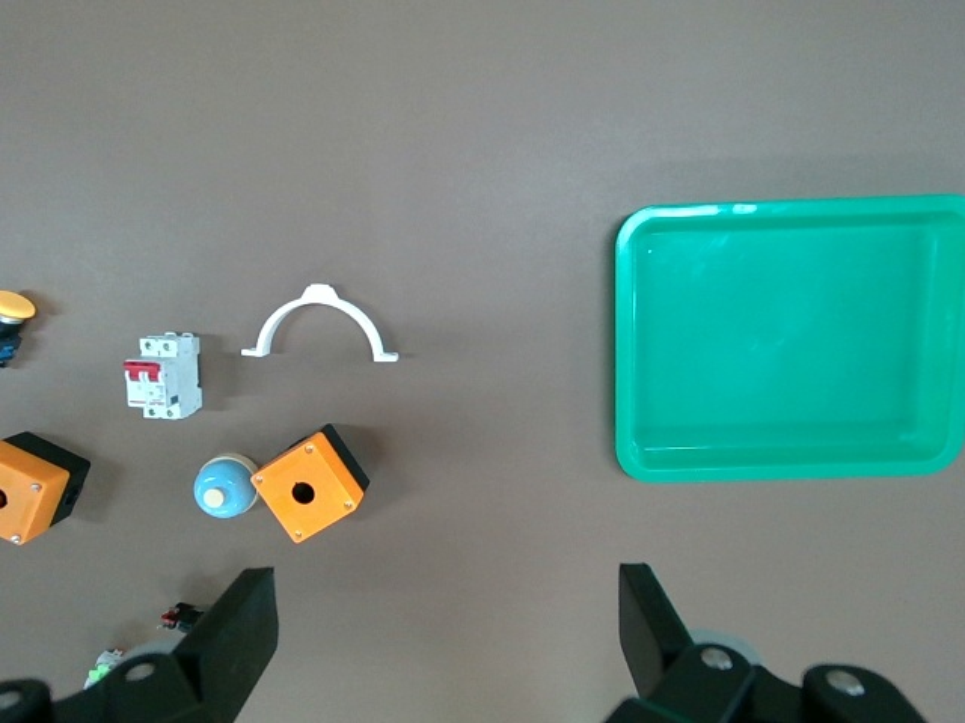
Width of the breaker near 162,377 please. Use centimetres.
7cm
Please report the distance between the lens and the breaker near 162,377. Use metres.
0.52m
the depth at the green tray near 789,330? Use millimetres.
567mm
